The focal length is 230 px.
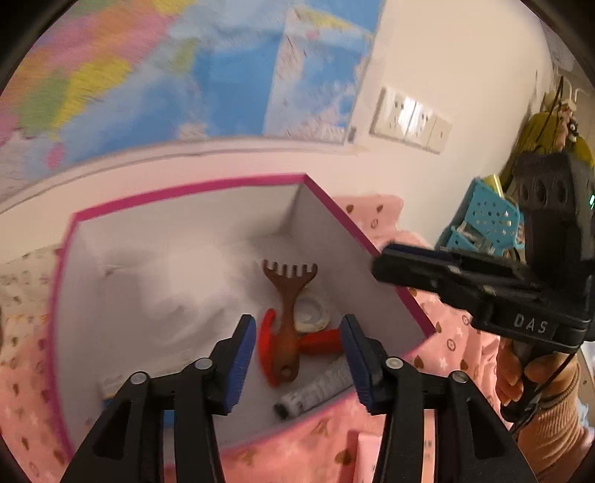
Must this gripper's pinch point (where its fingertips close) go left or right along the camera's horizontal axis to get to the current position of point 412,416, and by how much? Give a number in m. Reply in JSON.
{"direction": "right", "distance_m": 0.033}

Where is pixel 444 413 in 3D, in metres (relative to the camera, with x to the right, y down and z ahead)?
(0.051, 0.053, 0.054)

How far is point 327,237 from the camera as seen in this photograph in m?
0.262

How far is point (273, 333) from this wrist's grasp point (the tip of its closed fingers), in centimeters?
11.0

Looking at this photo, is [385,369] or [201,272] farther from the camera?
[201,272]

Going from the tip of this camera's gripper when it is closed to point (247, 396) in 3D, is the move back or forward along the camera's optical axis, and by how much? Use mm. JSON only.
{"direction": "forward", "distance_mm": 53}

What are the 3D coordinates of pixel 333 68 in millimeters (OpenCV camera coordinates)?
(45, -245, 214)

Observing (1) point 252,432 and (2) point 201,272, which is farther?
(2) point 201,272

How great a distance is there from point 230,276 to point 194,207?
0.308 feet

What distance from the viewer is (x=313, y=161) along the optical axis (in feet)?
1.039

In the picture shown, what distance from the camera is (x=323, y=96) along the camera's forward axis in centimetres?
24.2

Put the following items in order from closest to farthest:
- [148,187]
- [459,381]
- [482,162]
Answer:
[459,381] → [148,187] → [482,162]

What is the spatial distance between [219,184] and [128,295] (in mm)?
172

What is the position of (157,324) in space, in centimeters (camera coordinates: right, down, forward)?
(-15.2, 7.0, 20.9)

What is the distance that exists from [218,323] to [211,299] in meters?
0.031

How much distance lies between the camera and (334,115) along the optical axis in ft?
0.888

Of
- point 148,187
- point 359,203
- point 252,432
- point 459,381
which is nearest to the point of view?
point 459,381

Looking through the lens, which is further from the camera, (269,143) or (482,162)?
(482,162)

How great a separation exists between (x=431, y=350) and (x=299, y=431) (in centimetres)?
20.1

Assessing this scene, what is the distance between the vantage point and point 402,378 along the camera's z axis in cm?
6.5

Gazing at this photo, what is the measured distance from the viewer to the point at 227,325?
0.755 feet

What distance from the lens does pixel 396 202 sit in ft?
1.414

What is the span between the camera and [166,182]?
0.238 metres

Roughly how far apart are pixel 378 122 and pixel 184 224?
322 millimetres

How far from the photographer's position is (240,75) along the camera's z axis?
0.603ft

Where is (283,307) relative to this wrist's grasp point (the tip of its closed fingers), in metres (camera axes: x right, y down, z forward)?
(-0.016, 0.017, 0.117)

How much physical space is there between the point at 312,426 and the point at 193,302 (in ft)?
0.598
